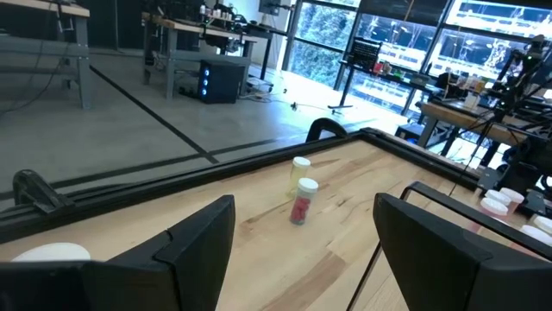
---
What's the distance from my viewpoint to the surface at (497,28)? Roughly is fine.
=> 10 feet.
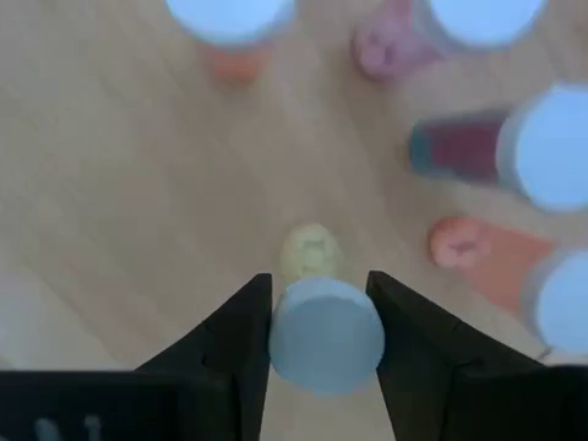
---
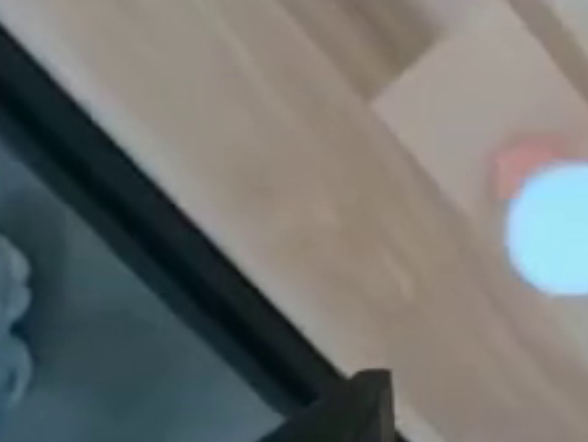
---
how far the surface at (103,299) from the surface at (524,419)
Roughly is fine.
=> 2 feet.
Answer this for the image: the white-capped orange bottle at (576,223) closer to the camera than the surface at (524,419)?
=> Yes.
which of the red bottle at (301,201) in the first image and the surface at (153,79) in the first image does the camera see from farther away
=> The surface at (153,79) in the first image.
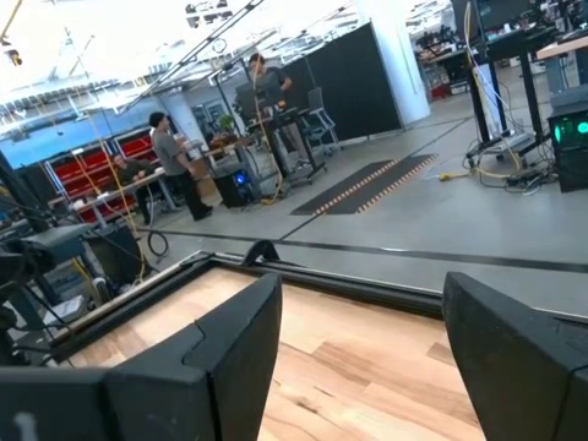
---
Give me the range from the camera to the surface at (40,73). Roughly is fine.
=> 15 feet.
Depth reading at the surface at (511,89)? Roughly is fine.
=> 12 feet.
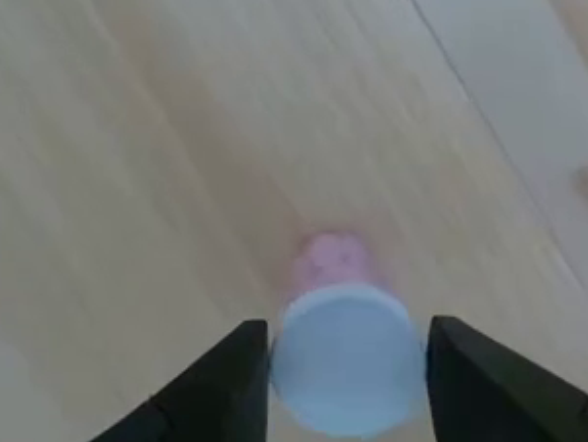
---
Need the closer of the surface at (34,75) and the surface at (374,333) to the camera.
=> The surface at (374,333).
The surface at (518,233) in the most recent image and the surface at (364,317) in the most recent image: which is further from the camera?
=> The surface at (518,233) in the most recent image.
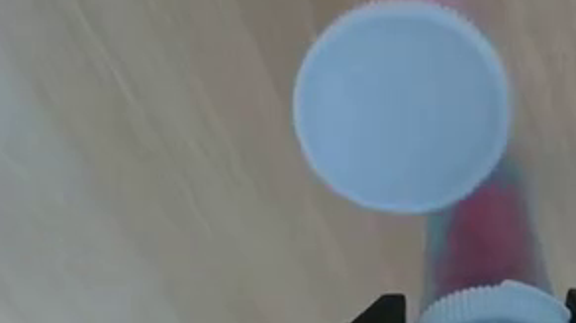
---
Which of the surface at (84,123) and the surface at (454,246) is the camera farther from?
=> The surface at (84,123).
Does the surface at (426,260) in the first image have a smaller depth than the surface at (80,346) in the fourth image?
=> Yes.
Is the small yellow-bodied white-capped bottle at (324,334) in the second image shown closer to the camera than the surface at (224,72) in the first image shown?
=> Yes.
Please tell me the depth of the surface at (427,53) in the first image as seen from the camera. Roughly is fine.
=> 11 feet.
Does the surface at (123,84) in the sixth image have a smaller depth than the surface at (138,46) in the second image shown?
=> No.
